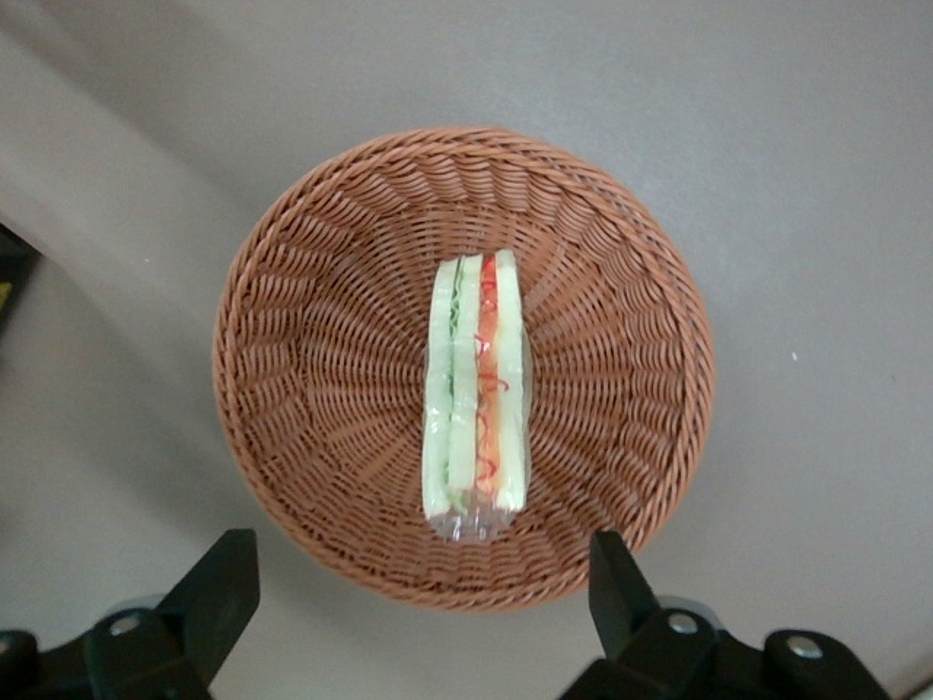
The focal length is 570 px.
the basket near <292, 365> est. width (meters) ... 0.289
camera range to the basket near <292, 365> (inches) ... 14.9
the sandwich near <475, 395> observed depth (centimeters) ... 28.3
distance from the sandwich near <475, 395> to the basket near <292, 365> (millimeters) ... 156
